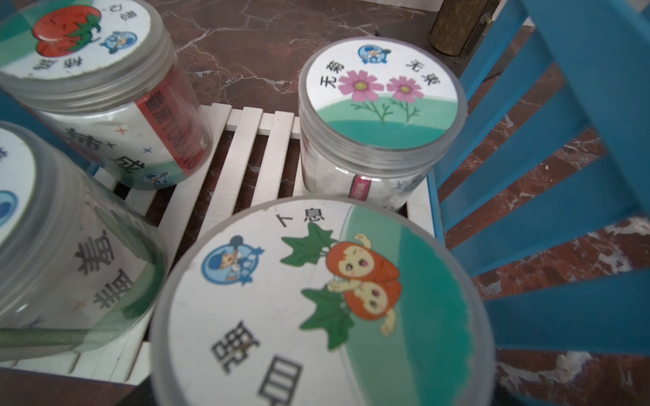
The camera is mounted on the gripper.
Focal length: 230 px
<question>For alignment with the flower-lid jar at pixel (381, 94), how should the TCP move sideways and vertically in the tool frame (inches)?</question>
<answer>Translate 1.2in to the right and 3.3in up.</answer>
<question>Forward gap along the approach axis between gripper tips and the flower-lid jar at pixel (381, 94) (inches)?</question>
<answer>About 2.4in, forward only.</answer>
